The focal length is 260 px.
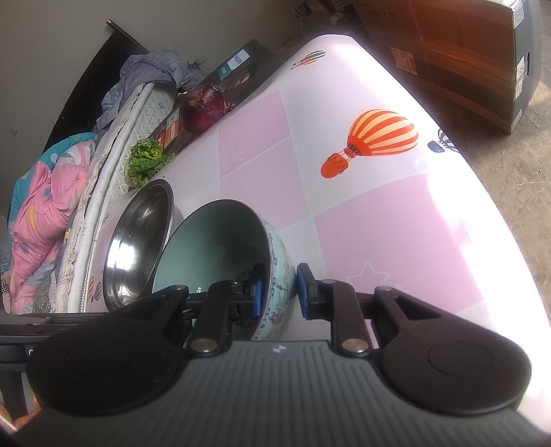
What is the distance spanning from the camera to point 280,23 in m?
1.31

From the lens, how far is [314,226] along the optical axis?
183mm

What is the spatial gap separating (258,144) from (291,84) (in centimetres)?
9.7

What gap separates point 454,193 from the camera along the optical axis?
0.15 m

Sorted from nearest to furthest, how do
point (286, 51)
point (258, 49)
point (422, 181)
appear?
point (422, 181), point (258, 49), point (286, 51)

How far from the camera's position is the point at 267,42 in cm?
140.4

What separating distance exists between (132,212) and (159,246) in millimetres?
65

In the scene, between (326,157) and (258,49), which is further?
(258,49)

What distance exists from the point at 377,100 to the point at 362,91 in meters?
0.02

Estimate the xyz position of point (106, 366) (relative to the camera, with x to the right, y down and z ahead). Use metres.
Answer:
(-0.041, 0.037, 0.042)

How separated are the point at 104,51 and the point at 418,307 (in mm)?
1936

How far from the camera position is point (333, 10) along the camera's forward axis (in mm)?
1006

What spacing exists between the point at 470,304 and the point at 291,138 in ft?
0.67

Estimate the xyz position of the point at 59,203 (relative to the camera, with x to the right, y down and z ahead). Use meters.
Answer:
(-0.783, -0.027, 0.669)

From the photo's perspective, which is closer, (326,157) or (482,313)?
(482,313)

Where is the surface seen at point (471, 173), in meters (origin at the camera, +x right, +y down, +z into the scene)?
(0.150, -0.029, 0.159)

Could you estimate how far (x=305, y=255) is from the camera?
177 mm

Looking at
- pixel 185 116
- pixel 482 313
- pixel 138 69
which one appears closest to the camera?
pixel 482 313

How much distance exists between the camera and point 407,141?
0.18m

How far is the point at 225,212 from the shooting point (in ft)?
0.51

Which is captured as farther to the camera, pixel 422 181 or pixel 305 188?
pixel 305 188

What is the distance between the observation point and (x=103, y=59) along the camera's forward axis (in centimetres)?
118.8

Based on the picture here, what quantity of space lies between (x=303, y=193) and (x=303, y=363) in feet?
0.52
